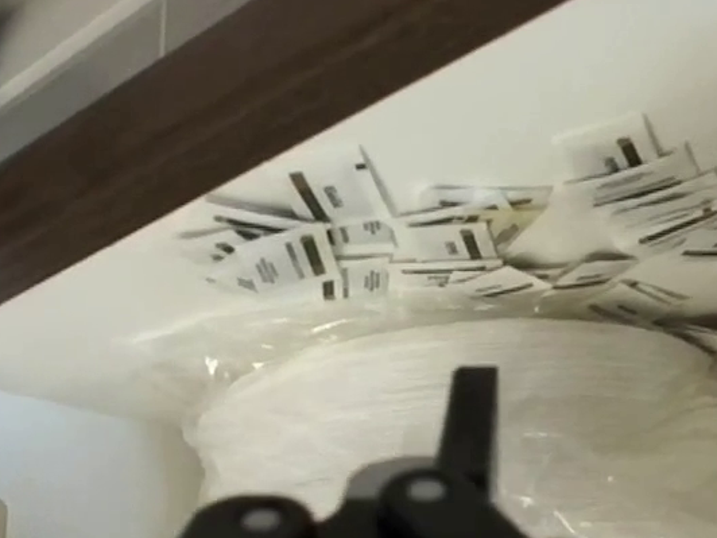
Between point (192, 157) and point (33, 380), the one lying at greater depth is point (33, 380).
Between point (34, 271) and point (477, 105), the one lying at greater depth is point (34, 271).
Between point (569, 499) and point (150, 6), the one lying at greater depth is point (150, 6).
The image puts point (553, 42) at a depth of 22 centimetres.
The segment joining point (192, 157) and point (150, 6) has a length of 79 centimetres.
